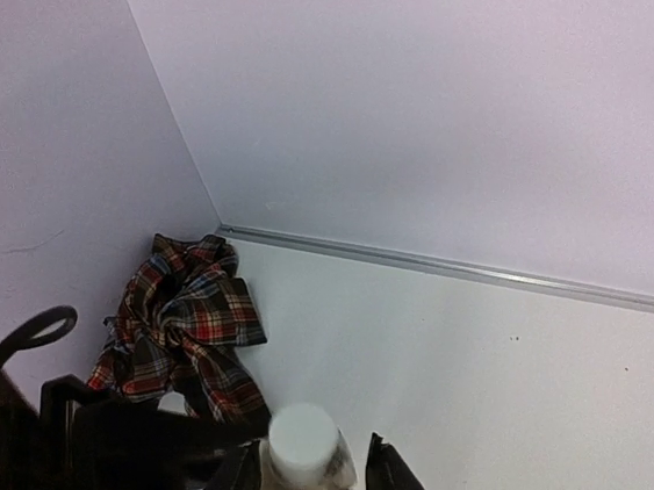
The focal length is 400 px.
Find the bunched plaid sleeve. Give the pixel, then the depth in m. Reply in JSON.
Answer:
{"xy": [184, 315], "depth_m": 0.579}

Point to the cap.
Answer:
(302, 444)

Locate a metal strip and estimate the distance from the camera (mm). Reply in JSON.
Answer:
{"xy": [462, 269], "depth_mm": 675}

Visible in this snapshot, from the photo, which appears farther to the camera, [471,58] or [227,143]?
[227,143]

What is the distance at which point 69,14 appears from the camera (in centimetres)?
47.3

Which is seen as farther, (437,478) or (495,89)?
(495,89)

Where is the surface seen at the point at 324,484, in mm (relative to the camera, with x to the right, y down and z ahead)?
(0, 72, 105)

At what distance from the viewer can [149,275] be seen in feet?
2.156

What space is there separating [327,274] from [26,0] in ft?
2.267

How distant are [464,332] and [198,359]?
1.352 ft

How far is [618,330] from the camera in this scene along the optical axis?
20.14 inches

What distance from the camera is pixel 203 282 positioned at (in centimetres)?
66.4

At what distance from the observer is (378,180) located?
25.45 inches

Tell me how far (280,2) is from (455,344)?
55.5cm

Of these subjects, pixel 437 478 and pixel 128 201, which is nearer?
pixel 437 478

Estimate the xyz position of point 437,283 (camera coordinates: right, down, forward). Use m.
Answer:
(0.187, 0.065, 0.659)

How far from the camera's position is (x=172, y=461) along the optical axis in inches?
4.27

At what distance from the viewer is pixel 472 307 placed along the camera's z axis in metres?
0.610

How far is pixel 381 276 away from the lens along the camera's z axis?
0.696m

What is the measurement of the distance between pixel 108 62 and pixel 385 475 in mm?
723
